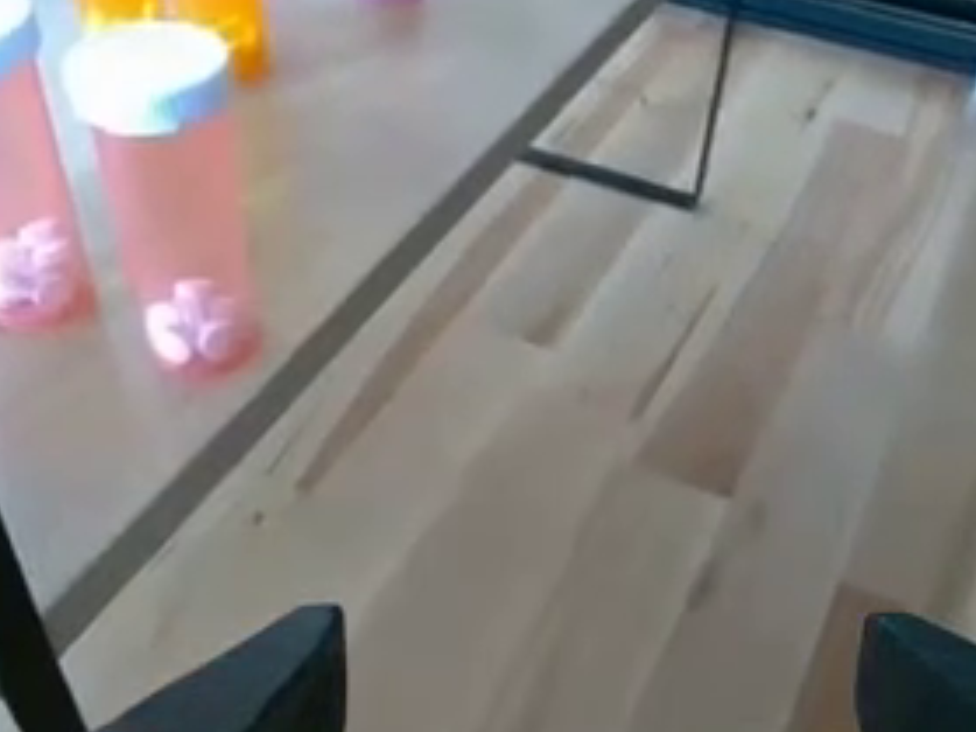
Suppose a robot drags the pale red bottle @ [145, 71] a little to the left. Relative to the image, is that toward the centre or away from the centre? Answer: away from the centre
Want the pale red bottle @ [145, 71] farther from the image centre? Push it from which side, left or right? Answer: right
